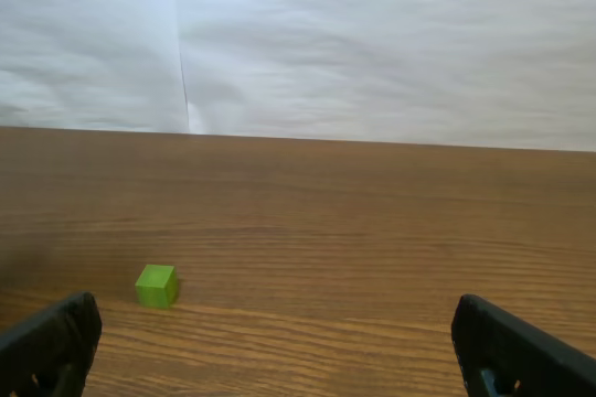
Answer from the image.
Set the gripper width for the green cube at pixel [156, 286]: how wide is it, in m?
Something like 0.037 m.
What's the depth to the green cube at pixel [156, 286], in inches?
Estimated at 12.0 in.
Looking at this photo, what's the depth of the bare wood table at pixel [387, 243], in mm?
Depth: 395 mm.
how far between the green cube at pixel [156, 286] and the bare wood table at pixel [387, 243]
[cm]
The distance is about 24.3 cm.
